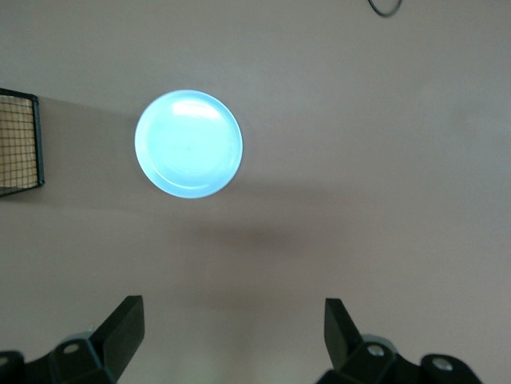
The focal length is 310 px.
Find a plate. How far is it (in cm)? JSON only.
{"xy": [188, 143], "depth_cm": 55.3}
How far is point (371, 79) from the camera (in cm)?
54.8
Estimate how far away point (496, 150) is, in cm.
58.6
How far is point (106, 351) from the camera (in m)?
0.114
